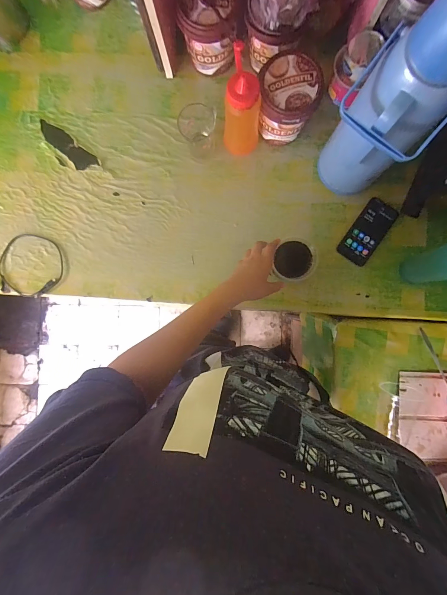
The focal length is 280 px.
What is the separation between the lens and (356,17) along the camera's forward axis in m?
0.615

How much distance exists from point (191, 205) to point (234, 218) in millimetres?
107

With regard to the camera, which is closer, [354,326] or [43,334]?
[354,326]

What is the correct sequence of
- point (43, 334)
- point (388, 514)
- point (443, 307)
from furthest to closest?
1. point (43, 334)
2. point (443, 307)
3. point (388, 514)

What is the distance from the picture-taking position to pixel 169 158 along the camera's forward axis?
69.2cm

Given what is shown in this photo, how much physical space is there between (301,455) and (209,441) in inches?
2.57

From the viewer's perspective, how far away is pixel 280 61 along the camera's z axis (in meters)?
0.555

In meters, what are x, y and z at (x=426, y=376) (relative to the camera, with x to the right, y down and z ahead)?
(0.484, 0.187, 0.676)

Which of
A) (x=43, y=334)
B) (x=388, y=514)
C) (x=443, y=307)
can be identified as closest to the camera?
(x=388, y=514)

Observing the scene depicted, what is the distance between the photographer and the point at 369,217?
26.19 inches

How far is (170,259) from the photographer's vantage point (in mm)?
685

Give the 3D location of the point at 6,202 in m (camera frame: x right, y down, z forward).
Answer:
(-0.538, -0.236, 0.705)

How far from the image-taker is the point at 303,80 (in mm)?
552

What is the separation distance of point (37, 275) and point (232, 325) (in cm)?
91.0

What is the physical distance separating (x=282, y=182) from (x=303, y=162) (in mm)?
71

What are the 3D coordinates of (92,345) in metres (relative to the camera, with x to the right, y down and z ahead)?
(-0.672, 0.248, 1.461)

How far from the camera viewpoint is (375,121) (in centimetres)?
40.0

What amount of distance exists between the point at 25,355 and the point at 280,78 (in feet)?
5.355

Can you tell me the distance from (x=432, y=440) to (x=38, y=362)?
5.451ft

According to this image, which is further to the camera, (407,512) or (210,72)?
(210,72)

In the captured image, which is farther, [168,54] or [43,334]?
[43,334]

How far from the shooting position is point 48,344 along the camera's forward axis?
58.08 inches

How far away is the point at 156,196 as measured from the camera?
0.690 m
